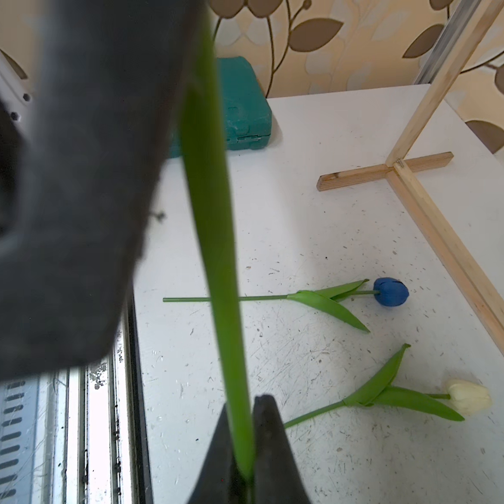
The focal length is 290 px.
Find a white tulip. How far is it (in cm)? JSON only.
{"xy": [471, 399], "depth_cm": 31.5}
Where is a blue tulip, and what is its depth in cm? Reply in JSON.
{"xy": [394, 293], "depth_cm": 37.5}
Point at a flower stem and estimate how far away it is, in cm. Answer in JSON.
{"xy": [333, 406], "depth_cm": 32.4}
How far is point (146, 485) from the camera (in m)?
0.28
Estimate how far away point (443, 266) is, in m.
0.43
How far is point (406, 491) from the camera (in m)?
0.30
